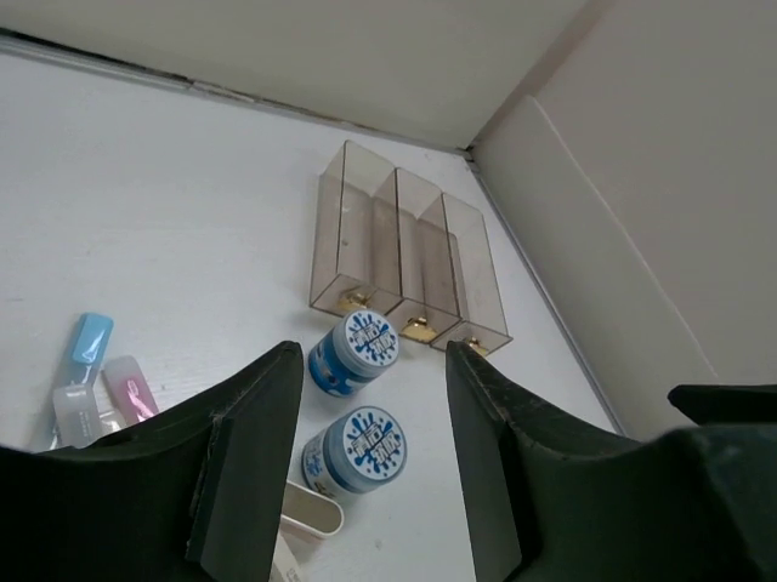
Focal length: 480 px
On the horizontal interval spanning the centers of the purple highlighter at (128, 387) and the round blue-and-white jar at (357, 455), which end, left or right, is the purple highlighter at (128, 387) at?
left
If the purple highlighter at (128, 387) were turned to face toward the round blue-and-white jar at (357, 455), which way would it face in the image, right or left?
right
